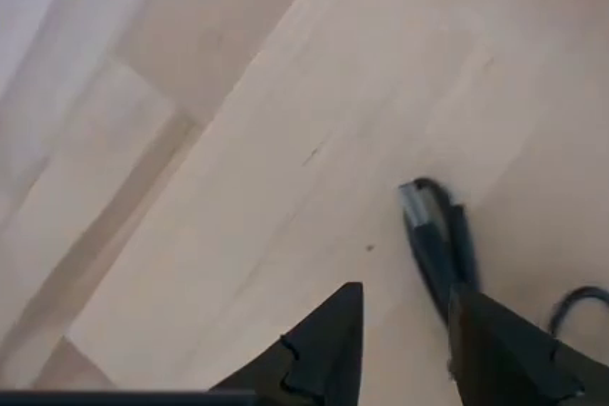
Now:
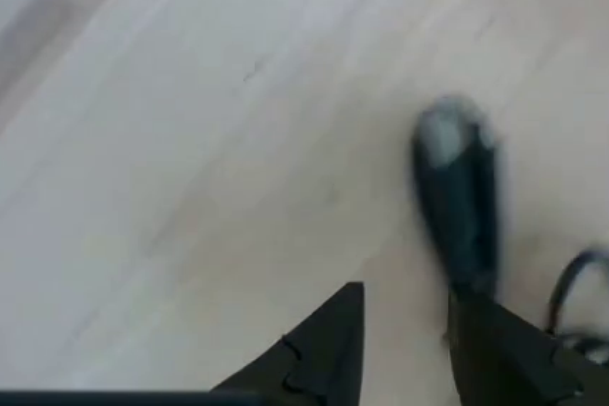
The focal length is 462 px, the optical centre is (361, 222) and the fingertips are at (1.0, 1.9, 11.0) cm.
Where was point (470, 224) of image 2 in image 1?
[451, 266]
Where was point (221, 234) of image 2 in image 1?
[289, 277]
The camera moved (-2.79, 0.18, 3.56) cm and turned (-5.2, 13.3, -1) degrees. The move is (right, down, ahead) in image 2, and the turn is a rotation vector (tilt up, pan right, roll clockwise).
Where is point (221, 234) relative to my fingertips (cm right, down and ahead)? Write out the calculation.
Match in image 1: (289, 277)
Lens distortion: small
Corrected for the turn = (289, 277) rotated by (5.2, -13.3, 1) degrees = (173, 235)
Shift in x = 173 - 221 = -48 px
Pixels from centre = 173 - 361 = -188 px
Depth = (focal length * move right - pixels from centre * move ahead) / shift = (462 * (-2.79) - (-188) * 3.56) / (-48) = (-1288.98 - (-669.28)) / (-48) = -619.7 / (-48) = 12.9 cm
Right of the camera = (x - centre x) * depth / focal length = (221 - 361) * 12.9 / 462 = -3.9 cm
Down from the camera = (y - centre y) * depth / focal length = (234 - 222) * 12.9 / 462 = 0.3 cm
Offset = (right, down, depth) - fingertips = (-3.9, 0.3, 12.9) - (1.0, 1.9, 11.0) = (-4.9, -1.6, 1.9) cm
Between the fingers? no
